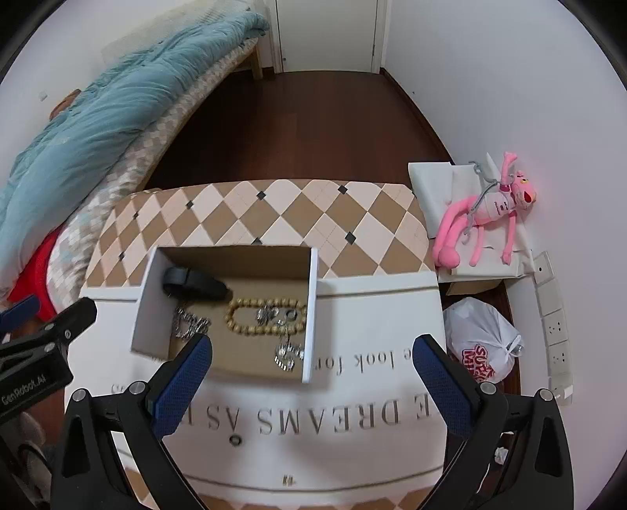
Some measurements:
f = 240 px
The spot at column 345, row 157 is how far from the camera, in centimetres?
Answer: Estimated at 103.2 cm.
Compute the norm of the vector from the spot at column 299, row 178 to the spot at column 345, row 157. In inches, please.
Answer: Straight line: 9.9 in.
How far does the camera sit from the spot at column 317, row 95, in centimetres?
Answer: About 134.9 cm from the camera.
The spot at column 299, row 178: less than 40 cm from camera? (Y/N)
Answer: N
